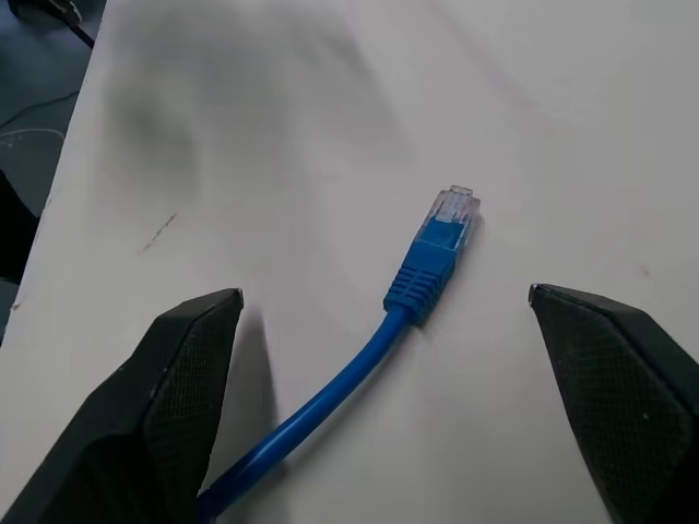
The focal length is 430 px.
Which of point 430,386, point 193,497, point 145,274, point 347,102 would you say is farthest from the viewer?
point 347,102

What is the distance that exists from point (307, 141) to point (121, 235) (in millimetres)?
69

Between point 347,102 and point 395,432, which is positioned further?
point 347,102

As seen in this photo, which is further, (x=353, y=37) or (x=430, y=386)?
(x=353, y=37)

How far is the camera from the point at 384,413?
0.094 m

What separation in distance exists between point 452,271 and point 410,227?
0.064ft

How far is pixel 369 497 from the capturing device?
8.5 centimetres

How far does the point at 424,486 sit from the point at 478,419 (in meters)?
0.018

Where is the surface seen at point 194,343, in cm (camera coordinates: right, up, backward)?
(-2.5, -1.4, -7.2)

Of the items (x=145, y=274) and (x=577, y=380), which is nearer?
(x=577, y=380)

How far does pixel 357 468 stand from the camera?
0.089 metres

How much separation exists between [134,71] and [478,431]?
202 millimetres

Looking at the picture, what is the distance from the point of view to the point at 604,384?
0.072 m

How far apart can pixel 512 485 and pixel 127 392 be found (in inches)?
2.75

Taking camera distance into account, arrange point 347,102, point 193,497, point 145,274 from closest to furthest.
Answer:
1. point 193,497
2. point 145,274
3. point 347,102

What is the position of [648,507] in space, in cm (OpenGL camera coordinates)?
(4.6, -3.7, -6.4)

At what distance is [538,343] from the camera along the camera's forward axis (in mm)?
99

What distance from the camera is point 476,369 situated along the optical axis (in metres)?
0.097

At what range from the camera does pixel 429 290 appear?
10.3 centimetres

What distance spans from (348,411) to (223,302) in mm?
37

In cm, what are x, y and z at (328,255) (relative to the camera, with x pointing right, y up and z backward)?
(-0.4, 0.2, -12.1)

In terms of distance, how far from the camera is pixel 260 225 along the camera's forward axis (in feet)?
0.428

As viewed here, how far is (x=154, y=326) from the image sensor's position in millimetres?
74
